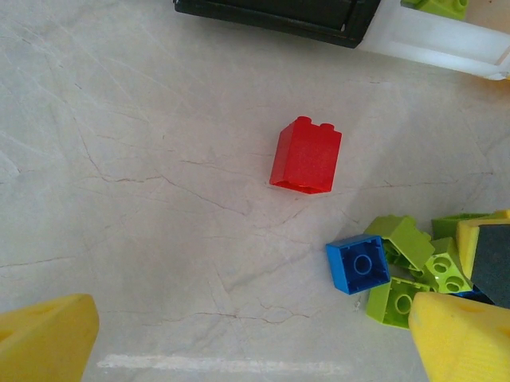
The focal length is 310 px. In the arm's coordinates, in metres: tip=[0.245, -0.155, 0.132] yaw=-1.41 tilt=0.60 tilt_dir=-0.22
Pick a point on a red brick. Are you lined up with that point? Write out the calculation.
Red brick: at (307, 156)
Where the gripper would land, going straight down: (208, 263)
Offset right in the picture ≈ 0.055 m
Offset up in the picture ≈ 0.066 m
Picture right, in the arm's axes = (cos(yaw), sin(yaw)) = (cos(-1.41), sin(-1.41)) = (0.160, -0.987)
Picture up, in the arm's axes = (-sin(yaw), cos(yaw)) = (0.987, 0.160)
Move = offset right × picture right + offset up × picture up = 0.055 × (0.160, -0.987) + 0.066 × (0.987, 0.160) = (0.074, -0.044) m
New position = tip + move = (0.245, -0.155) + (0.074, -0.044) = (0.319, -0.199) m
Distance to move = √(0.074² + (-0.044)²) = 0.086 m
Lined up (within 0.02 m)? 0.086 ≥ 0.02, so no
